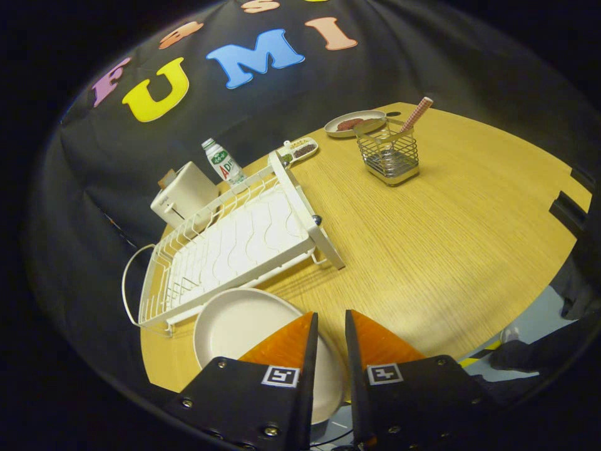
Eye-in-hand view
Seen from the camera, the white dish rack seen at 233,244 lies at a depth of three hundred ninety millimetres.
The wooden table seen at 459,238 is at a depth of one hundred eighty-nine millimetres.
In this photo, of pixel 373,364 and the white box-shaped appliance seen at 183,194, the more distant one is the white box-shaped appliance seen at 183,194.
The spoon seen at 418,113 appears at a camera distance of one hundred ninety-five millimetres.
